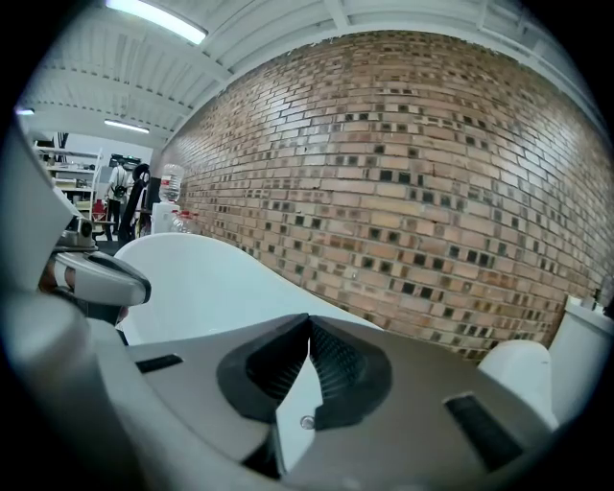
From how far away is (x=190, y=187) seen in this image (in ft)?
4.334

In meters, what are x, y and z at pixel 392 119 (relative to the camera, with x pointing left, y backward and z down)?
(-0.363, -0.462, -0.536)

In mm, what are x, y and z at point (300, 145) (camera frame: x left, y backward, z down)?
(44, -667, -504)

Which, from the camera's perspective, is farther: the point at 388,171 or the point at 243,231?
the point at 243,231

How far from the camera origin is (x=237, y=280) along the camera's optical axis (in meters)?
0.787

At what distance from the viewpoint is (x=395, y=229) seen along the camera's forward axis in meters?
0.503

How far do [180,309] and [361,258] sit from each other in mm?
906

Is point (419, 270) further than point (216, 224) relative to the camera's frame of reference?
No

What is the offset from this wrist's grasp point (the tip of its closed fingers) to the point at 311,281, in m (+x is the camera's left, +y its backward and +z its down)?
(-0.017, -0.567, 0.132)

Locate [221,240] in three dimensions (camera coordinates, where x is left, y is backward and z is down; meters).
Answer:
(0.671, -1.007, -0.018)

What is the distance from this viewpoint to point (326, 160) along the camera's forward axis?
2.007 ft

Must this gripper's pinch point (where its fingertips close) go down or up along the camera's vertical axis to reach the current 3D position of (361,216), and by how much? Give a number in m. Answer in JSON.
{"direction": "up", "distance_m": 0.159}

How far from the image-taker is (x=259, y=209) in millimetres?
807

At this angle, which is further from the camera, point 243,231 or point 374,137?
point 243,231

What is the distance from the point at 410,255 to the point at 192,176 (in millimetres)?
2057

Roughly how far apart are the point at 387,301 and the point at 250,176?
0.997m

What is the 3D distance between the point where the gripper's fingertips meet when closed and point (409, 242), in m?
0.539

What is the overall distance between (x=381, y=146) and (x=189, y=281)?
113.6 cm

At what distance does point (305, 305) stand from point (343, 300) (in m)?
0.173

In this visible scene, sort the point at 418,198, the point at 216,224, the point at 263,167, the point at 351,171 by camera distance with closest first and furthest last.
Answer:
the point at 418,198, the point at 351,171, the point at 263,167, the point at 216,224

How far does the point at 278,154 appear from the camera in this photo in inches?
28.79

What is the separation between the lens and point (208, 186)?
43.30 inches

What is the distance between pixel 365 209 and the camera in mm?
551

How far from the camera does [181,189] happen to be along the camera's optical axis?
1482 mm

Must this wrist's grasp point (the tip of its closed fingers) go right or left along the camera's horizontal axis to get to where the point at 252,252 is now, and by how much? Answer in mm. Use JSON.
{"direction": "left", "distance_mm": 336}

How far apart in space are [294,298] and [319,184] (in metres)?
0.544

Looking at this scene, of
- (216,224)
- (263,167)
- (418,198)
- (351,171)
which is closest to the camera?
(418,198)
